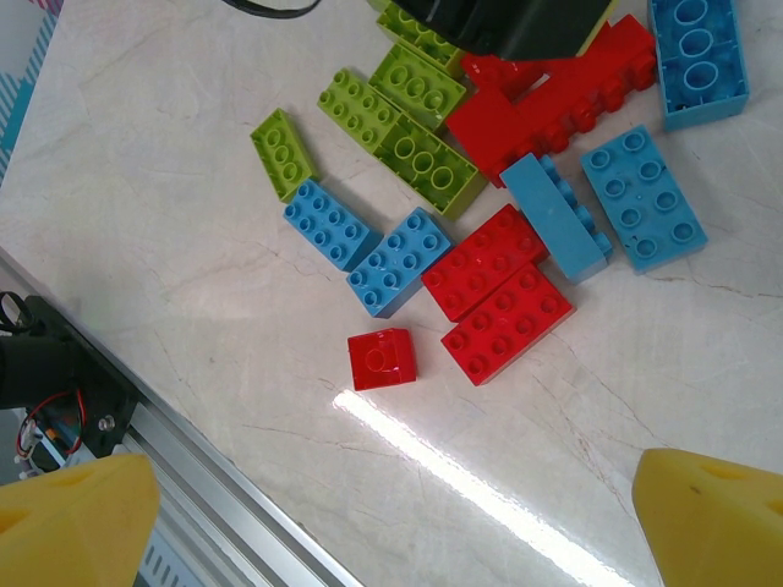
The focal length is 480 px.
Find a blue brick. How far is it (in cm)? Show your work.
Location: (387, 278)
Edge pixels: (362, 304), (438, 228)
Size in the image = sqrt((438 - 362)^2 + (304 - 228)^2) = 107 px
Physical size ≈ 6.3 cm
Distance from the camera = focal length * physical size / size in the image = 480 * 6.3 / 107 = 28.3 cm
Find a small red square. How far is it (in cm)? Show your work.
Location: (382, 355)
Edge pixels: (351, 364), (413, 353)
Size in the image = sqrt((413 - 351)^2 + (364 - 353)^2) = 63 px
Physical size ≈ 3.7 cm
Distance from the camera = focal length * physical size / size in the image = 480 * 3.7 / 63 = 28.2 cm
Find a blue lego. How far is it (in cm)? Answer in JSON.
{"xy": [705, 88], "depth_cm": 20.9}
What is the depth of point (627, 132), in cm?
22.7
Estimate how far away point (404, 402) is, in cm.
28.9
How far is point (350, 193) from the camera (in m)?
0.32
